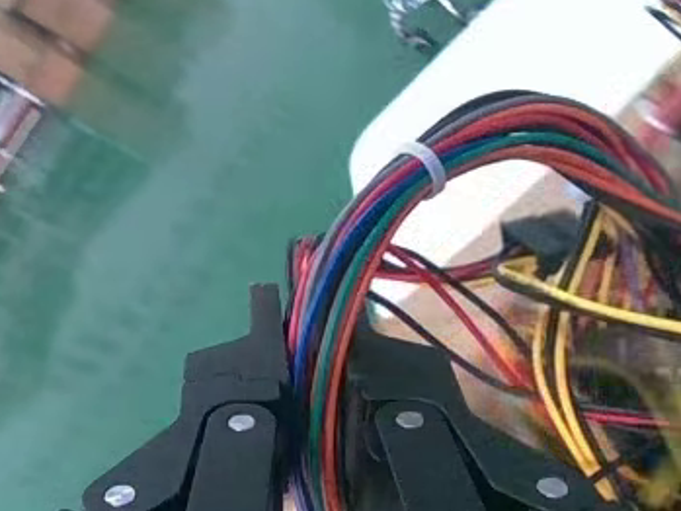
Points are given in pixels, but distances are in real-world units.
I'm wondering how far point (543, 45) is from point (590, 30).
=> Roughly 5.1cm.
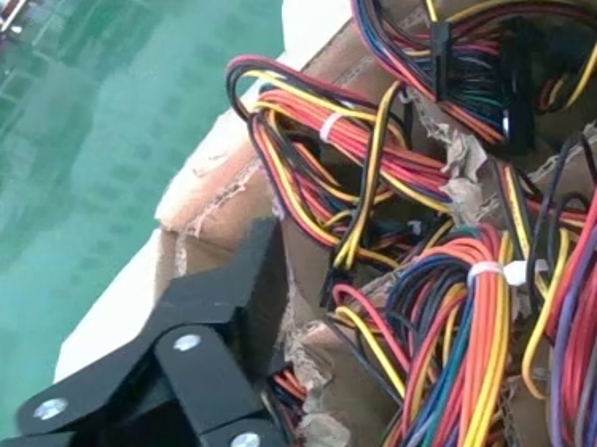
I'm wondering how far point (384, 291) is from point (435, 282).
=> Roughly 3.1cm.
